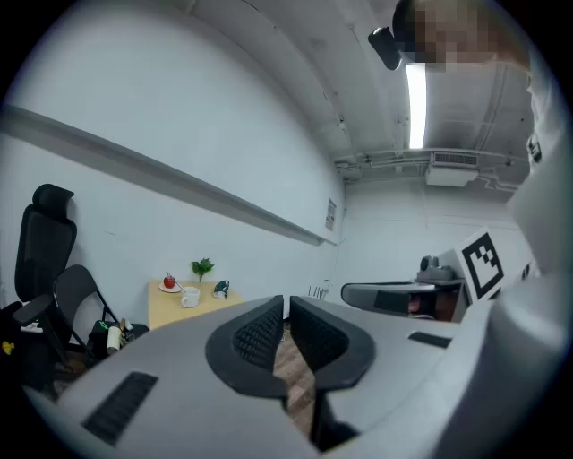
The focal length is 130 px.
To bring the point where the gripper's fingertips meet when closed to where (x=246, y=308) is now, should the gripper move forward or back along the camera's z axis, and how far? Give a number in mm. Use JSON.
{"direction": "back", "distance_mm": 27}

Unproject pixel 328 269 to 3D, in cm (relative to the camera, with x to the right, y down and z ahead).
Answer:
(90.1, 87.9, 281.2)

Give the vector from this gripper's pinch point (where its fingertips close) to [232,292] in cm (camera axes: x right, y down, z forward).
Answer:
(-44.4, 45.6, 87.2)

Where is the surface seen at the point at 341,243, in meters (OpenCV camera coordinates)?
(1.267, 0.330, 2.991)

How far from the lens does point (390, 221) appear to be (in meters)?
2.52

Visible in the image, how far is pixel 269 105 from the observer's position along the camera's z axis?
4.076ft

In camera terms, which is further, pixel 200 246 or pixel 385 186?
pixel 385 186

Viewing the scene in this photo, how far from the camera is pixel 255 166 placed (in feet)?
3.87

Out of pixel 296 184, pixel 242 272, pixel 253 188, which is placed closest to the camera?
pixel 253 188

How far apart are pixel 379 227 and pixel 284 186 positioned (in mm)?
2391

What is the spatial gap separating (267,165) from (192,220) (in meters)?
0.86

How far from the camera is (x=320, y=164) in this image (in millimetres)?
2213

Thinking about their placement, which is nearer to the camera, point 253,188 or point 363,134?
point 253,188

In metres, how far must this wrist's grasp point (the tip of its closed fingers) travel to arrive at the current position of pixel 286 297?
2.03

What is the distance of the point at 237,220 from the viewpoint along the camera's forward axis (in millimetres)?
1251

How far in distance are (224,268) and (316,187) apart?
1.76 metres

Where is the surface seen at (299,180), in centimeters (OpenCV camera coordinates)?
(16.9, -64.7, 173.5)

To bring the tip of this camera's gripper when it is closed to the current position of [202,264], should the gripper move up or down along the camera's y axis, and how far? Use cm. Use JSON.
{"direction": "down", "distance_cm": 23.6}

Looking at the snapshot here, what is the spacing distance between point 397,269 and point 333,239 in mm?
1445

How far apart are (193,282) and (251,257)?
612 mm

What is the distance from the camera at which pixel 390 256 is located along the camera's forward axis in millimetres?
2324

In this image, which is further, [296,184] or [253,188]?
[296,184]

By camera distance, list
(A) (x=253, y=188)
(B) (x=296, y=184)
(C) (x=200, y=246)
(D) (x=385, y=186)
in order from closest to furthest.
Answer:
(C) (x=200, y=246)
(A) (x=253, y=188)
(B) (x=296, y=184)
(D) (x=385, y=186)

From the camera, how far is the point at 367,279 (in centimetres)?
243.4

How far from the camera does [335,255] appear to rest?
2.94 meters

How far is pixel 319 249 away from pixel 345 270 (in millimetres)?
827

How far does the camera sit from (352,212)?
3088 mm
